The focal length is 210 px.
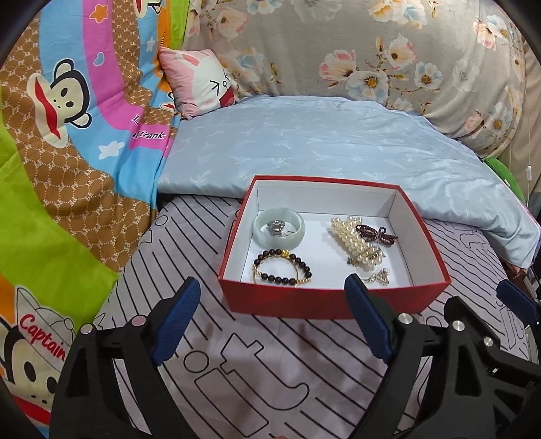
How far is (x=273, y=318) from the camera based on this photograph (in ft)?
0.653

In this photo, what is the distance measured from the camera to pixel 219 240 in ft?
0.932

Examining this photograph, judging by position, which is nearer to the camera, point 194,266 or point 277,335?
point 277,335

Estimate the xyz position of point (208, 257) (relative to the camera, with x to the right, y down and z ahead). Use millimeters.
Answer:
(-81, 50, 262)

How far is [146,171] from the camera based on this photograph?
1.156ft

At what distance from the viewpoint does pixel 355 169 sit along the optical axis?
0.374 m

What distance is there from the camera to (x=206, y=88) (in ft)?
2.277

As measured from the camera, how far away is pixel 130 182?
0.335 m

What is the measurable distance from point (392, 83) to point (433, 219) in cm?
84.1

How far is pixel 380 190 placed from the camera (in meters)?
0.287

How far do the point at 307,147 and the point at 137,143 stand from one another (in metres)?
0.405

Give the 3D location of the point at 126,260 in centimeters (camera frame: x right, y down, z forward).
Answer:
(-25.9, 7.4, 30.3)

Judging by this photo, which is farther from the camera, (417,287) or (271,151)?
(271,151)

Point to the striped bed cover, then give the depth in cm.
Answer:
[271,371], 15.5 cm

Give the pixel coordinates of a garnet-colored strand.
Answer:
(380, 235)

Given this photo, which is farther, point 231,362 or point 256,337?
point 256,337

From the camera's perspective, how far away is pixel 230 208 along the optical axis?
0.339m

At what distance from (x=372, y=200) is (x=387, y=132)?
48.0cm

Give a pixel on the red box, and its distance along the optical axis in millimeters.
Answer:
[335, 299], 163 millimeters

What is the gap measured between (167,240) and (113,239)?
0.140 m
